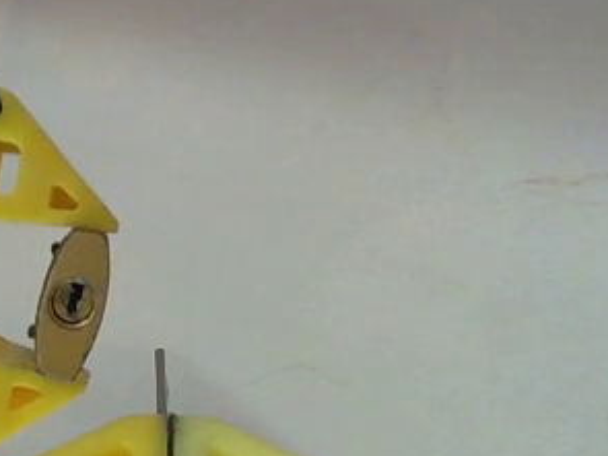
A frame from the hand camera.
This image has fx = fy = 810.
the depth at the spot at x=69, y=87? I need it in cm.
40.1

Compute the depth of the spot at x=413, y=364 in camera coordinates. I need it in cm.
23.3

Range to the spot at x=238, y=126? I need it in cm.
30.2

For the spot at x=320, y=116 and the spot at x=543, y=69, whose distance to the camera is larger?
spot at x=320, y=116

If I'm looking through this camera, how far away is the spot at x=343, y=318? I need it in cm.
25.2

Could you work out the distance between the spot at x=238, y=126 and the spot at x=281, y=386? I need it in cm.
9.8

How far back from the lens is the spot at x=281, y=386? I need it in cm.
26.3

